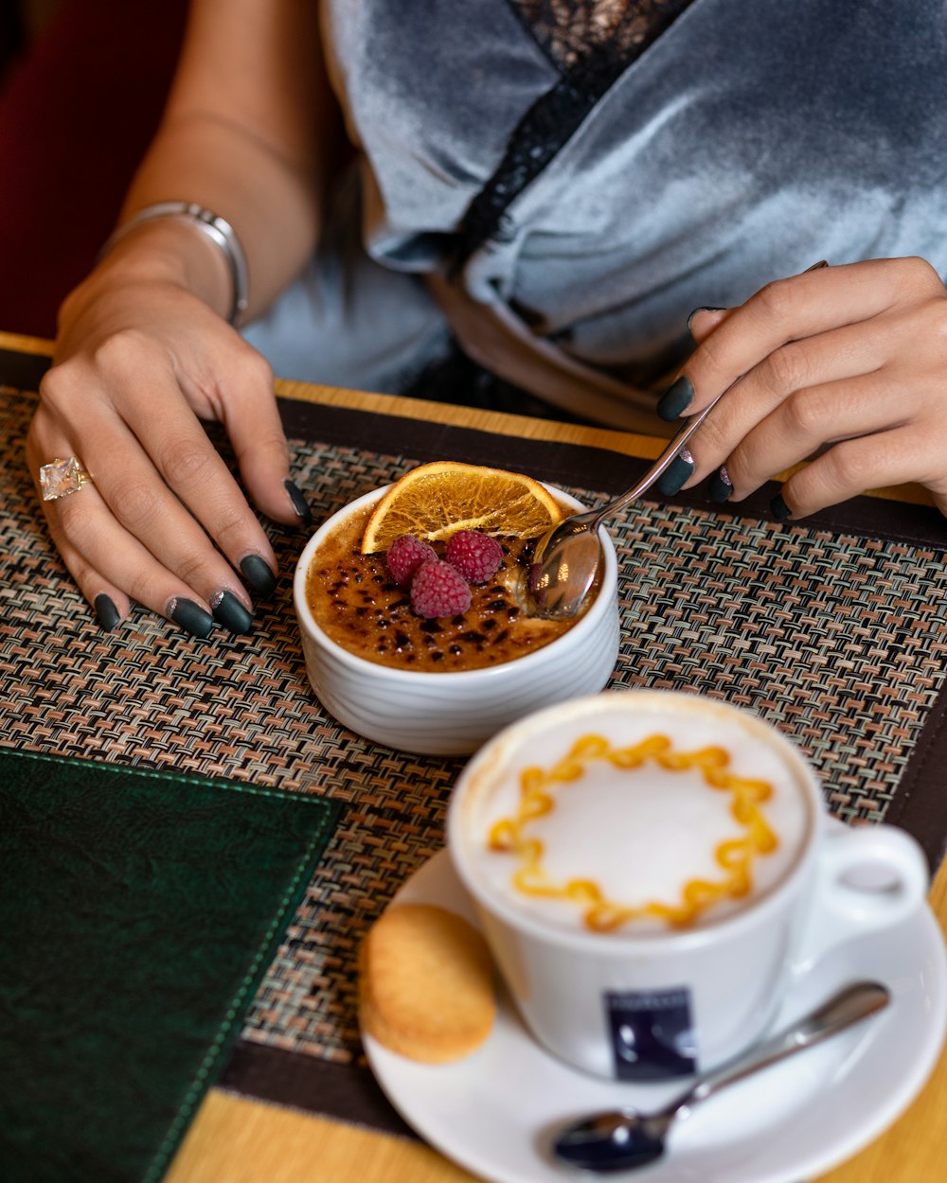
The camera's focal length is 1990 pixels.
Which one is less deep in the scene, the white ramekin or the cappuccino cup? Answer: cappuccino cup
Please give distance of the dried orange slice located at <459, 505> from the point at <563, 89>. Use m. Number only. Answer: 0.21
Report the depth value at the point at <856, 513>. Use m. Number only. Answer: 0.70
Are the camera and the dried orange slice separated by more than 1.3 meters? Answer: No
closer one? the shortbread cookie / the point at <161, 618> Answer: shortbread cookie
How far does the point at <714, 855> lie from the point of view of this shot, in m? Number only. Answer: 0.50
